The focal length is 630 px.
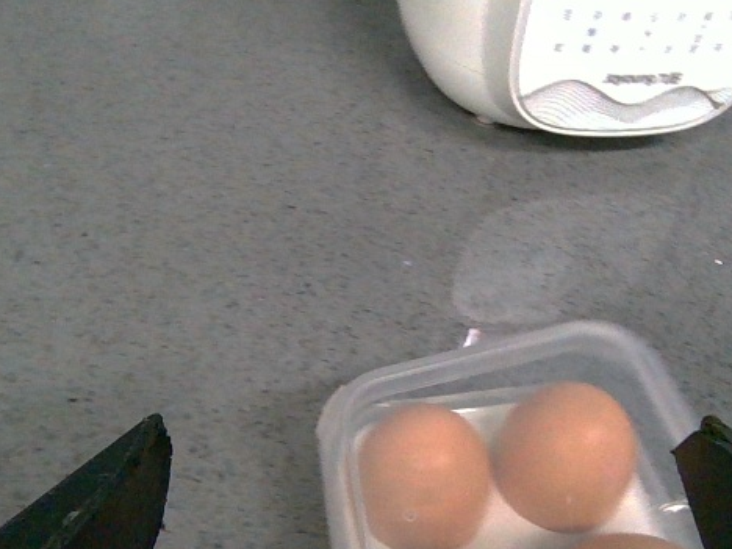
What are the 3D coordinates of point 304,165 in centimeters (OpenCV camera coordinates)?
(-3.5, -6.2, 36.1)

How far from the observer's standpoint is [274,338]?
0.269 metres

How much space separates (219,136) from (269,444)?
21.0 centimetres

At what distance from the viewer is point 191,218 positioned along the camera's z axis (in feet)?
1.053

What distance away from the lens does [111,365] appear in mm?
253

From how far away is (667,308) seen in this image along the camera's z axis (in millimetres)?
301

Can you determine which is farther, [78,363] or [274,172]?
[274,172]

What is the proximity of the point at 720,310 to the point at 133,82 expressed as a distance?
374 mm

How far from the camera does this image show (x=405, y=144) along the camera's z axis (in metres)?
0.382

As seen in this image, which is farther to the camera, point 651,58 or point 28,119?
point 28,119

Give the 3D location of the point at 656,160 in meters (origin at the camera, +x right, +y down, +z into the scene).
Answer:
(0.183, -0.072, 0.395)

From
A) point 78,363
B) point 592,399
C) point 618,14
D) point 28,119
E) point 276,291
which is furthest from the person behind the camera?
point 28,119

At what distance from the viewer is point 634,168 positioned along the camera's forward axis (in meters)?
0.386

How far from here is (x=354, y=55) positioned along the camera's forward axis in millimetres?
461

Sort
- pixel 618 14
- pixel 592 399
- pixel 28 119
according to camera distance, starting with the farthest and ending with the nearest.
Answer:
pixel 28 119 → pixel 618 14 → pixel 592 399

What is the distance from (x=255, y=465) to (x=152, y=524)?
13.9 cm

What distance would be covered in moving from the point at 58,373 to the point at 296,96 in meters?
0.241

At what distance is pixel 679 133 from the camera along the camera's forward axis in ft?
1.377

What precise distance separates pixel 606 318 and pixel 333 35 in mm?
309

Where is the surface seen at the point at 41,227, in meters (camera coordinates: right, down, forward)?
(-0.160, -0.023, 0.309)

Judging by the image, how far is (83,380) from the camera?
0.810 feet

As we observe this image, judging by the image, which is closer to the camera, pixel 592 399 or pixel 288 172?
pixel 592 399

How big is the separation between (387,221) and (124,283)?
5.24 inches
